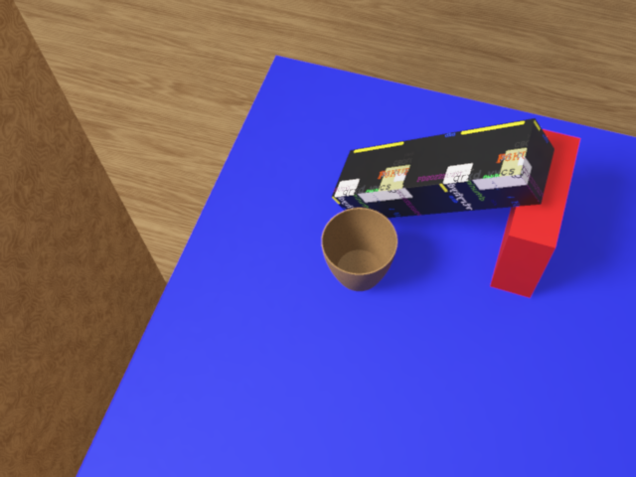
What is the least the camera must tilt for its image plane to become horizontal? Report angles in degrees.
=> 29 degrees.
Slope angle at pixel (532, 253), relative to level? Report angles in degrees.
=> 90 degrees.
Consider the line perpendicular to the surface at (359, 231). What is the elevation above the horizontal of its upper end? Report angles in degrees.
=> 12 degrees.
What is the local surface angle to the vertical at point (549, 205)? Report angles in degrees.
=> 90 degrees.
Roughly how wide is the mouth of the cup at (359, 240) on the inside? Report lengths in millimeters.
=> 62 millimetres.
